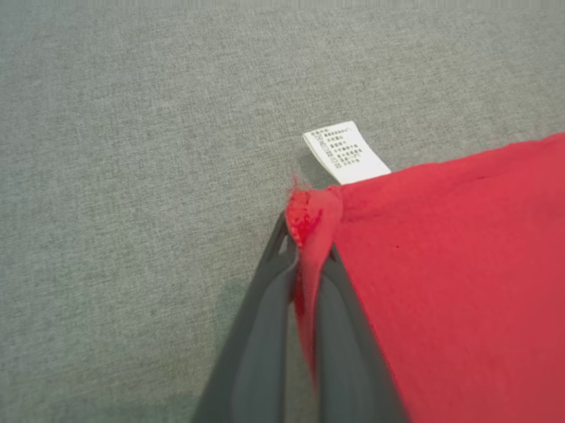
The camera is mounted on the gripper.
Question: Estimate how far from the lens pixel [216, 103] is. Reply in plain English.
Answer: From where the picture was taken, pixel [216, 103] is about 15.0 centimeters away.

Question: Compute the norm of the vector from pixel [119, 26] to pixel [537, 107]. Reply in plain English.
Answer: The straight-line distance between pixel [119, 26] and pixel [537, 107] is 25.4 centimeters.

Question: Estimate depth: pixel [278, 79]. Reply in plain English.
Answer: The range from the camera to pixel [278, 79] is 15.5 centimeters.

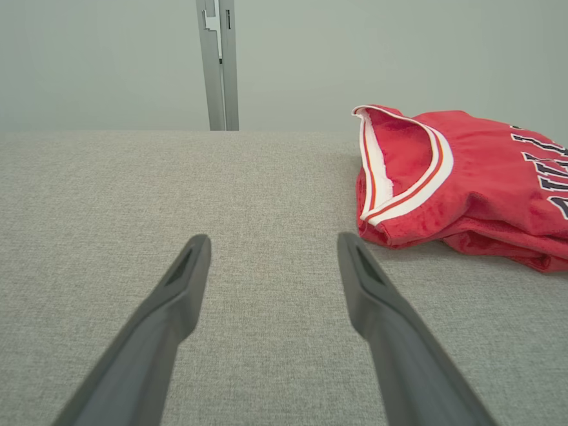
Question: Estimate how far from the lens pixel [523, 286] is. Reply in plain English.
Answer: From where the picture was taken, pixel [523, 286] is about 24.6 centimeters away.

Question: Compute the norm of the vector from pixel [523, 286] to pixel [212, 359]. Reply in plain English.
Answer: The straight-line distance between pixel [523, 286] and pixel [212, 359] is 23.0 centimeters.

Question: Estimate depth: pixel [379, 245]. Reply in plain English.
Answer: The range from the camera to pixel [379, 245] is 26.6 centimeters.

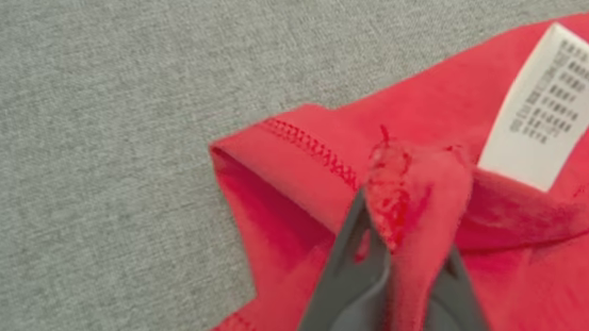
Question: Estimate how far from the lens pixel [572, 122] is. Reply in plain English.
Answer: From where the picture was taken, pixel [572, 122] is about 10.2 centimeters away.

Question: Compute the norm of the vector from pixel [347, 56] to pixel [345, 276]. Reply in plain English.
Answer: The straight-line distance between pixel [347, 56] and pixel [345, 276] is 10.6 centimeters.

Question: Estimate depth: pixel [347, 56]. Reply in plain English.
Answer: The range from the camera to pixel [347, 56] is 17.0 centimeters.

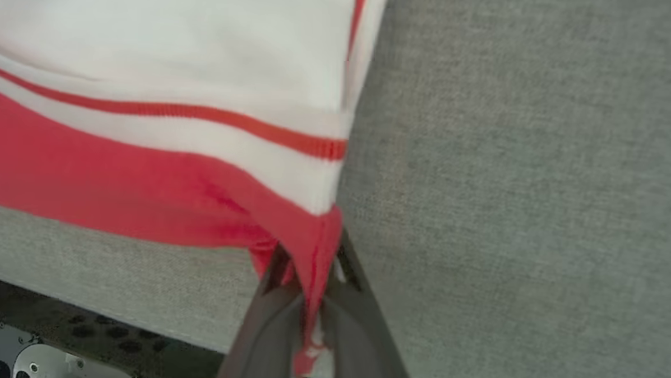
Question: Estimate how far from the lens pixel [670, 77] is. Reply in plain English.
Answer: From where the picture was taken, pixel [670, 77] is about 10.1 centimeters away.

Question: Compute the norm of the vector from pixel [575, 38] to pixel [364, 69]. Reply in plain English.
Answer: The straight-line distance between pixel [575, 38] and pixel [364, 69] is 5.0 centimeters.

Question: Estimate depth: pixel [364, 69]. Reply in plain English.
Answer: The range from the camera to pixel [364, 69] is 10.1 centimeters.

